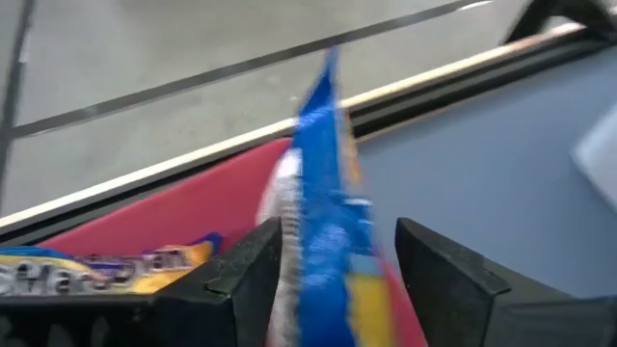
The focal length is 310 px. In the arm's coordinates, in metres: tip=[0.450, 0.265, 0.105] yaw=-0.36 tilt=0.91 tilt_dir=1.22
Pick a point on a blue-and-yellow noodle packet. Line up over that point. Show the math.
Blue-and-yellow noodle packet: at (323, 222)
Where the gripper would land: (340, 230)
Error right in the picture ≈ -0.006 m
Error up in the picture ≈ -0.002 m
Picture right, in the arm's axes = (cos(yaw), sin(yaw)) = (cos(-0.36), sin(-0.36)) = (0.936, -0.352)
Picture up, in the arm's axes = (-sin(yaw), cos(yaw)) = (0.352, 0.936)
Move = error right · picture right + error up · picture up = -0.006 · (0.936, -0.352) + (-0.002) · (0.352, 0.936) = (-0.006, 0.000) m
Target = tip + move = (0.450, 0.265) + (-0.006, 0.000) = (0.444, 0.265) m
Length of the move = √((-0.006)² + 0.000²) = 0.006 m
Lined up to begin with (within 0.02 m)? 0.006 < 0.02, so yes
